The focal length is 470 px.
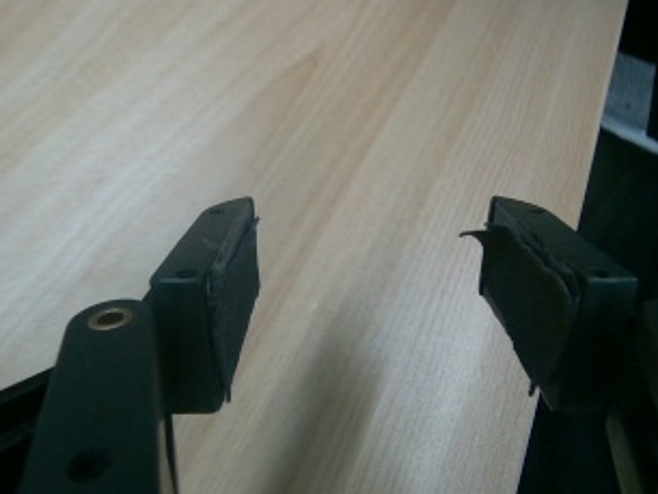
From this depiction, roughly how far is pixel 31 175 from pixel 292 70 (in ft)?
0.323

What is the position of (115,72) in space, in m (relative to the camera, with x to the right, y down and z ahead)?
(-0.077, -0.063, 0.169)

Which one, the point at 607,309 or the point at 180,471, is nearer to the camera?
the point at 607,309

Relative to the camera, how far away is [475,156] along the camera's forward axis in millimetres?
180

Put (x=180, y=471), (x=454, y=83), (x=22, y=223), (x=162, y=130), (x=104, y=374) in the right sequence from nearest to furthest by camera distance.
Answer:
(x=104, y=374) → (x=180, y=471) → (x=22, y=223) → (x=162, y=130) → (x=454, y=83)

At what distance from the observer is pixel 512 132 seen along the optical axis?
189 mm

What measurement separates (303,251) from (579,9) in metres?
0.205

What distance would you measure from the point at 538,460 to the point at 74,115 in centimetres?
19.6

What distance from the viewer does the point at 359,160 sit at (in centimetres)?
17.0

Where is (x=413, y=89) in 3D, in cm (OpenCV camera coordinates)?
(3.5, -6.5, 19.0)

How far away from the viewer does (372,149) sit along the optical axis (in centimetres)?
17.3

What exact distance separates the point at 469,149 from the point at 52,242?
5.77 inches

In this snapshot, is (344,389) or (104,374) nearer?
(104,374)

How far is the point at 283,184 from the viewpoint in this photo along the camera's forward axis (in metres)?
0.160

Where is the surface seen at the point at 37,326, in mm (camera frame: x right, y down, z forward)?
(-78, 21, 127)

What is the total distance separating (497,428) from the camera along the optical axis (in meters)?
0.135

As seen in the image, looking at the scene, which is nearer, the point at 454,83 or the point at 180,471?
the point at 180,471

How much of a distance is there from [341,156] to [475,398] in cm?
9.2

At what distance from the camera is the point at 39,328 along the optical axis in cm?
12.7

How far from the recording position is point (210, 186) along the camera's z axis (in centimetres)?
15.5

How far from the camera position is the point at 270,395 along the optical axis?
12.9 cm

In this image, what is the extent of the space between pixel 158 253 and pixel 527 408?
12.0cm

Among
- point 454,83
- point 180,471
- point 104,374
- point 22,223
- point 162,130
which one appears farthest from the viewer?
point 454,83
